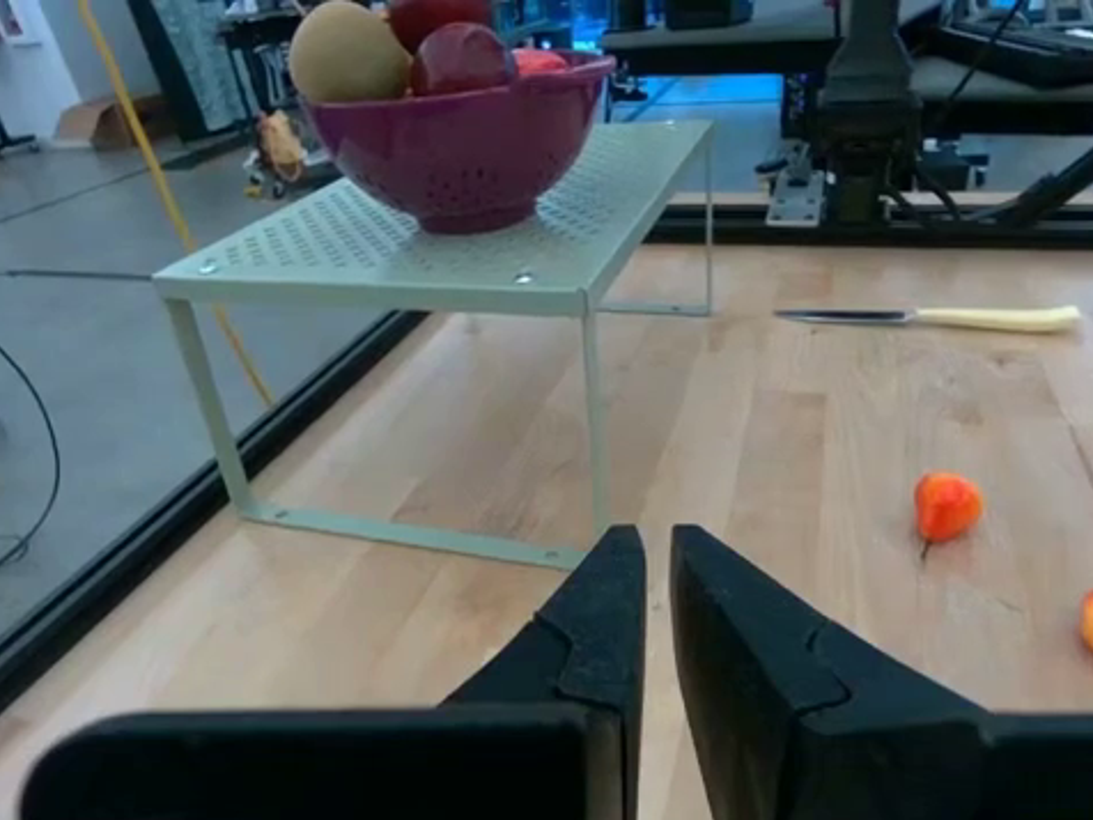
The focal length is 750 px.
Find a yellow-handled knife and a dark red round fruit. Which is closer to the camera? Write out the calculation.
Yellow-handled knife: at (1050, 320), depth ≈ 53.5 cm
Dark red round fruit: at (464, 58), depth ≈ 30.5 cm
Compare the depths: 30.5 < 53.5
Answer: dark red round fruit
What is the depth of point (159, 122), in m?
5.52
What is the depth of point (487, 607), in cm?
36.4
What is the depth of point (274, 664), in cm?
34.6
